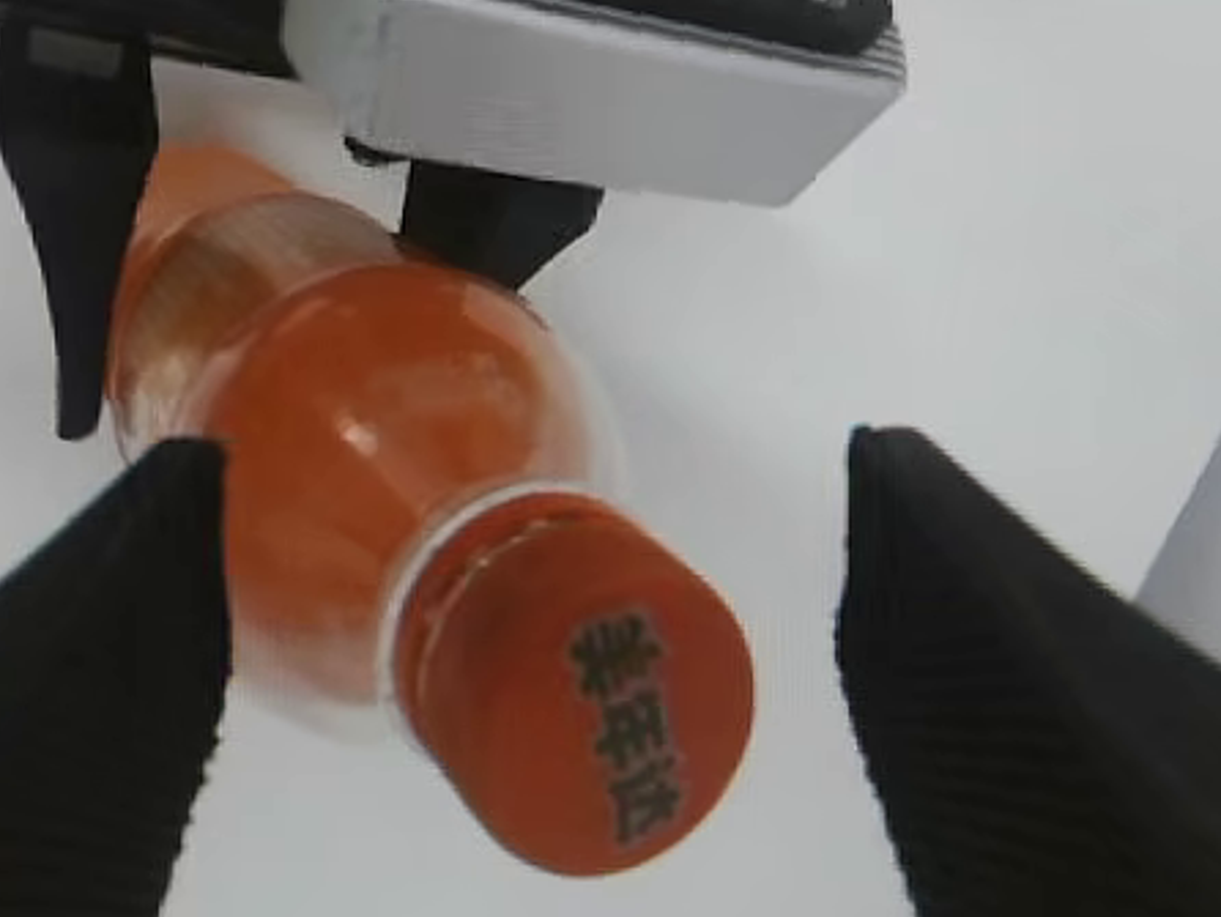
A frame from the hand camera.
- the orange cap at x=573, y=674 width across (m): 0.03
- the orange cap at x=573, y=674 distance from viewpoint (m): 0.11
